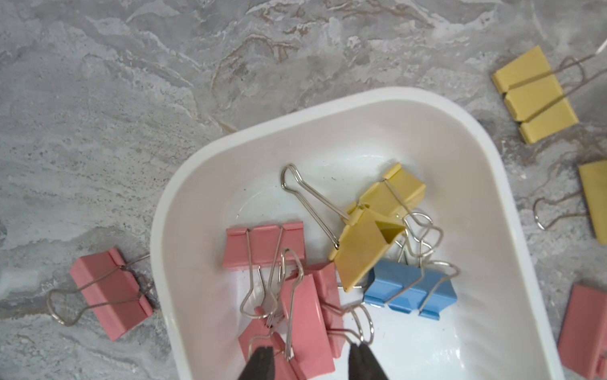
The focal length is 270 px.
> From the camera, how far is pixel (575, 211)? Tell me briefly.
The distance from the camera to pixel (575, 211) is 17.3 cm.
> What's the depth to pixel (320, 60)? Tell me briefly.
Pixel (320, 60) is at a depth of 18.5 cm.
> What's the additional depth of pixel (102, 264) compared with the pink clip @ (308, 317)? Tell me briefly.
The difference in camera distance, pixel (102, 264) minus the pink clip @ (308, 317), is 2.4 cm.
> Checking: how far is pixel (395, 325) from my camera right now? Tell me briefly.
In camera coordinates, pixel (395, 325) has a depth of 17.3 cm.
